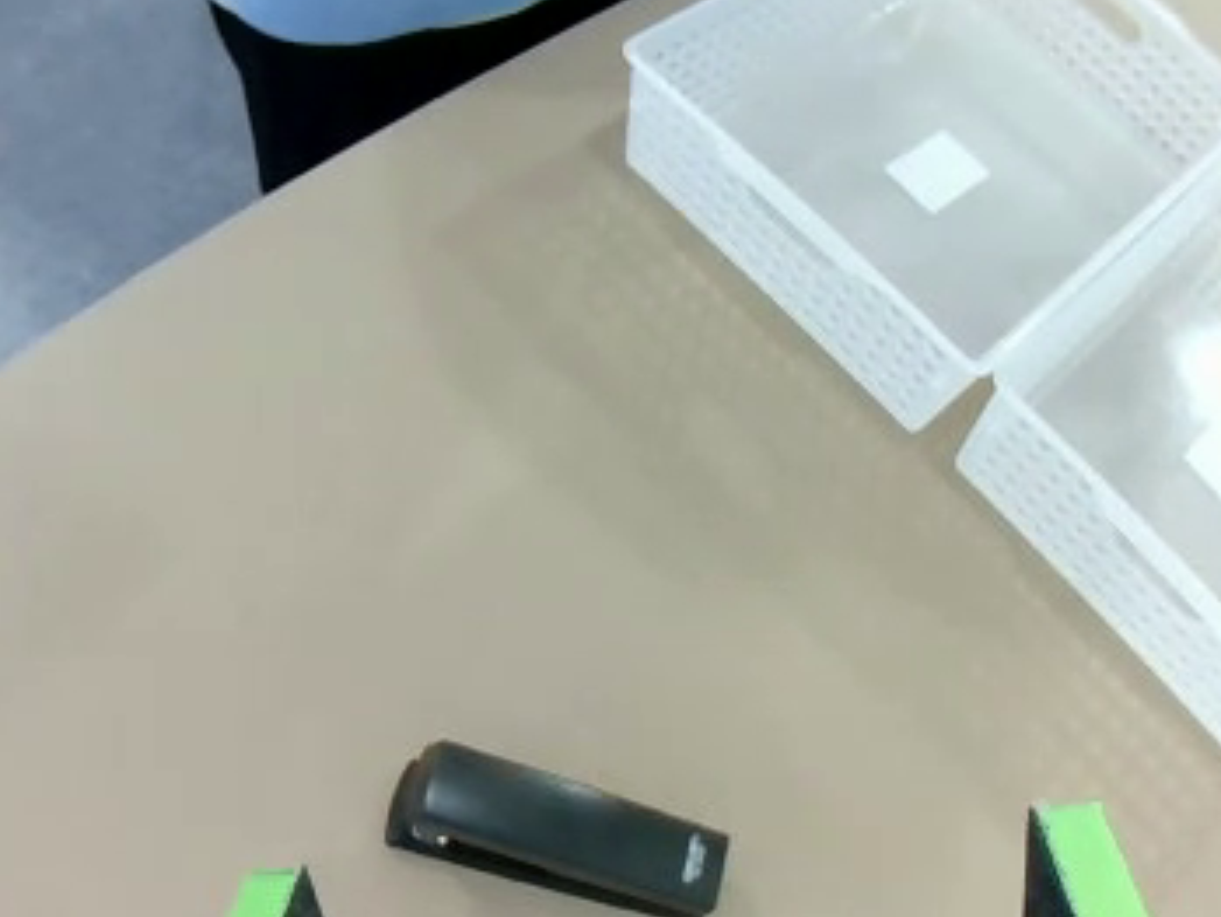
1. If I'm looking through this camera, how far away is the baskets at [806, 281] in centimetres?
~54.4 centimeters
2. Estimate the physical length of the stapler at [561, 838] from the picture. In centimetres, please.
~11.6 centimeters
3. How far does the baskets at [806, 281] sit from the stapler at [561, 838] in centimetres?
~26.8 centimeters
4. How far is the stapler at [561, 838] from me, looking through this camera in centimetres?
~41.3 centimeters
